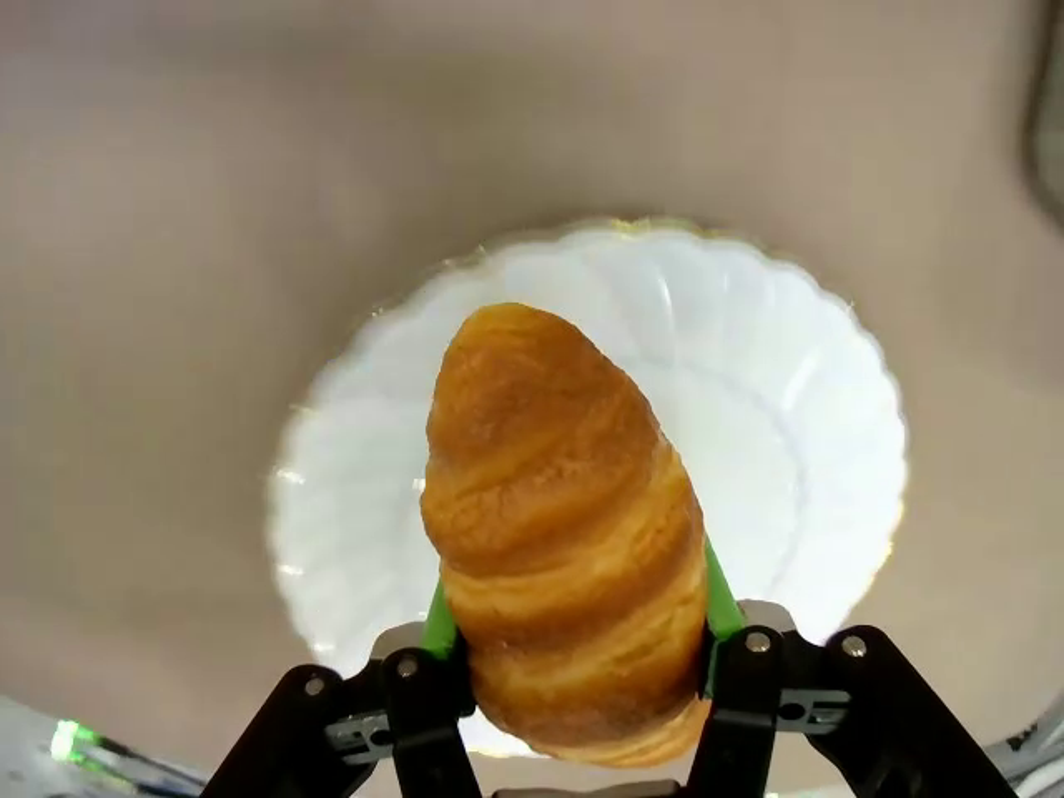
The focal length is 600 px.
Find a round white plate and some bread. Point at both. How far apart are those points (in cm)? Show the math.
Round white plate: at (767, 383), depth ~ 17.1 cm
Bread: at (562, 516), depth ~ 9.5 cm
Offset in the image plane ~ 7.0 cm
Depth offset = 17.1 - 9.5 = 7.6 cm
Straight-line distance = sqrt(offset in the image plane**2 + depth offset**2) = sqrt(7.0**2 + 7.6**2) = 10.3 cm
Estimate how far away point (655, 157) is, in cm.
14.6
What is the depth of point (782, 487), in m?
0.194
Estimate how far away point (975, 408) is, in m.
0.200
